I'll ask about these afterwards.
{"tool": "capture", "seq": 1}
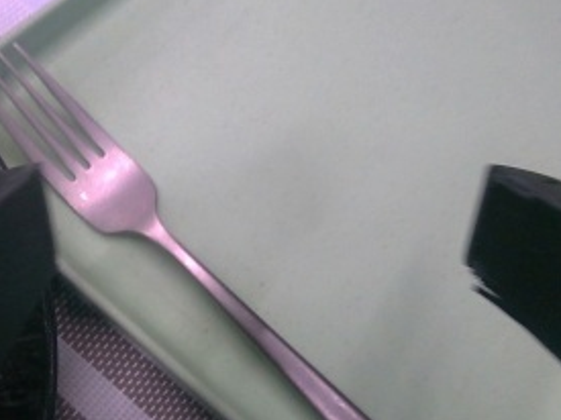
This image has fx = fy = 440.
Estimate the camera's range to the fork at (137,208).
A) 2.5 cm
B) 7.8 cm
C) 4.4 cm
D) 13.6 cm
D
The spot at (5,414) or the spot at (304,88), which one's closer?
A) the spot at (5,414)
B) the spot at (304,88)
A
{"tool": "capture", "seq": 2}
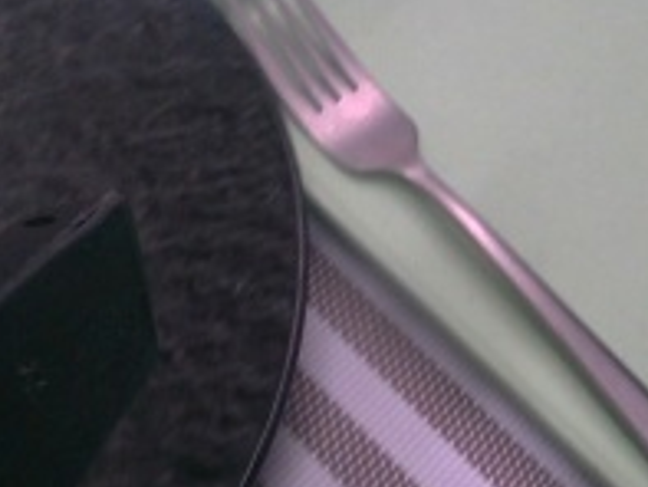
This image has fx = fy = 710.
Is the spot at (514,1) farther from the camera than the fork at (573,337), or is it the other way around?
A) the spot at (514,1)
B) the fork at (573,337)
A
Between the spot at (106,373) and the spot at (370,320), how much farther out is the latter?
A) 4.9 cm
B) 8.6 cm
B
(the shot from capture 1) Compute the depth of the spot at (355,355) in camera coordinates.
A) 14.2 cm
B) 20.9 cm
A
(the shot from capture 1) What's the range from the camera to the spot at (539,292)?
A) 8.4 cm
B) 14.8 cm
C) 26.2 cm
A
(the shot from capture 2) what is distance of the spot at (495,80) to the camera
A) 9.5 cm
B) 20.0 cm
B
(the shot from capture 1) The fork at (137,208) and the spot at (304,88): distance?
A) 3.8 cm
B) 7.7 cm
B
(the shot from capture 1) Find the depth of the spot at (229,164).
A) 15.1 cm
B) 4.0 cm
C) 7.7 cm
A
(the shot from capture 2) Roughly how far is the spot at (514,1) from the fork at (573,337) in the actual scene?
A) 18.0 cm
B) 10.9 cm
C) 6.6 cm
B
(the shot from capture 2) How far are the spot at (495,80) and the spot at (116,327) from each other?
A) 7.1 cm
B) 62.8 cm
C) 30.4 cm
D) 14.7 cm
D
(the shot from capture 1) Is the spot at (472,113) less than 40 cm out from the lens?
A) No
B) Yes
B
